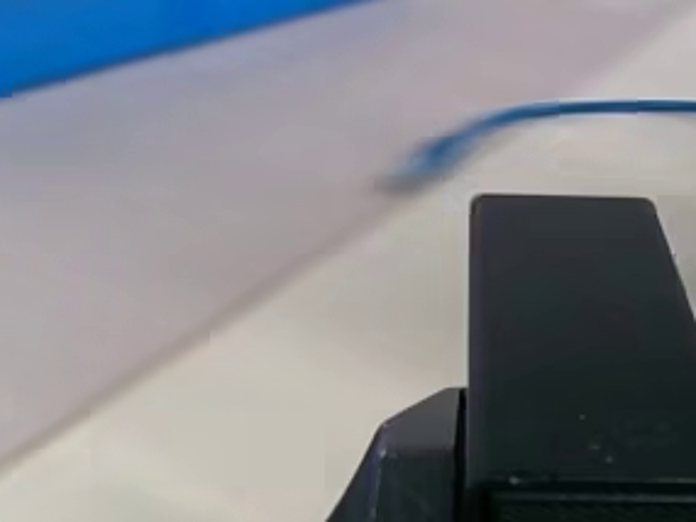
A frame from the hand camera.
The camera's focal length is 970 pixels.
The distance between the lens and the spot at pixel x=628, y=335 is 3.0 inches.
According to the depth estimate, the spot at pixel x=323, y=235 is 12.6 inches from the camera.
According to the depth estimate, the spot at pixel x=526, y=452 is 2.5 inches from the camera.
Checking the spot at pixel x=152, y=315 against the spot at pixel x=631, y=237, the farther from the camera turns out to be the spot at pixel x=152, y=315.
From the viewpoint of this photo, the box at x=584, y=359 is 2.9 inches away.
